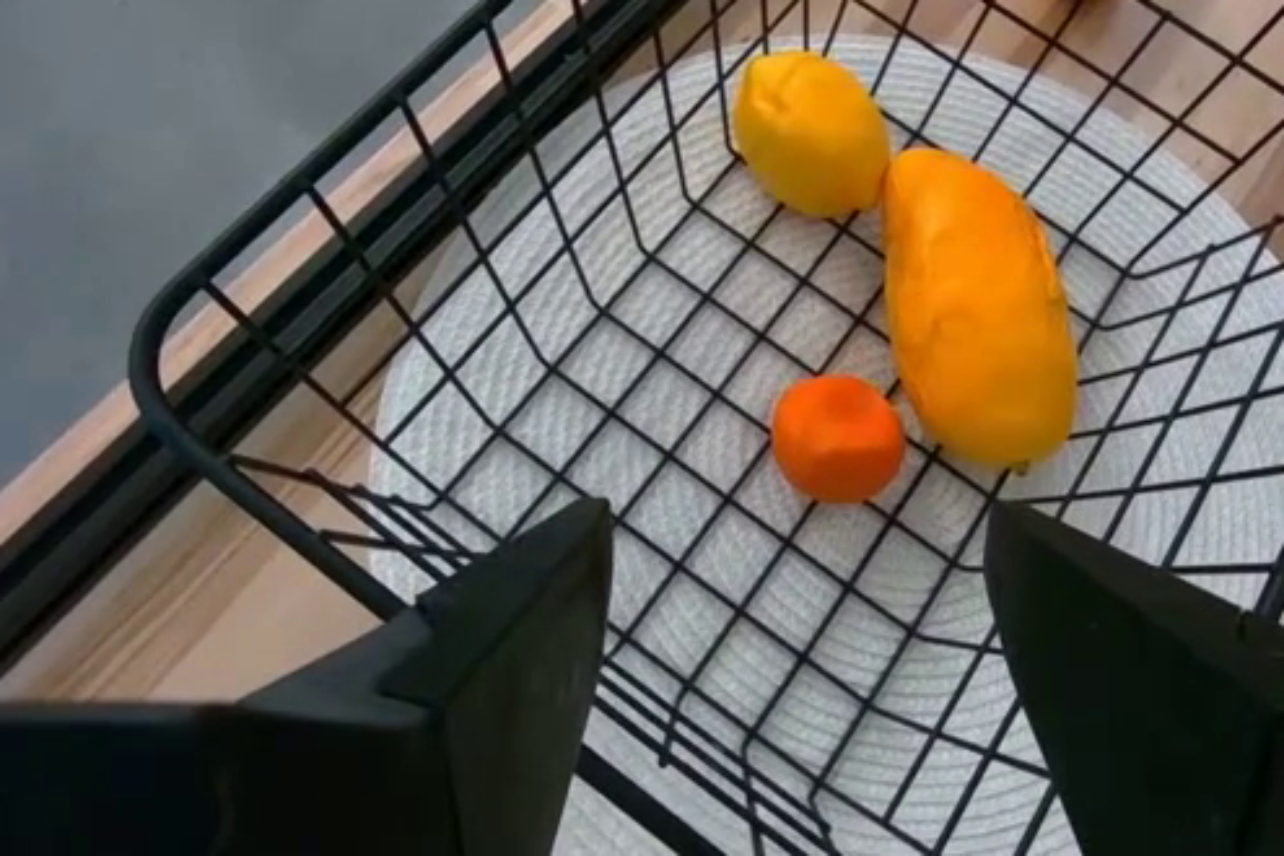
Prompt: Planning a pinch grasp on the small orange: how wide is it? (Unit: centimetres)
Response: 4.2 centimeters

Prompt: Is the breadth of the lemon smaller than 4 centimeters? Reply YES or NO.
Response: NO

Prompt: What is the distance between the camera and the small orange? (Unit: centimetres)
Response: 26.5 centimeters

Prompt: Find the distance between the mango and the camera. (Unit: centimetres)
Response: 26.3 centimeters

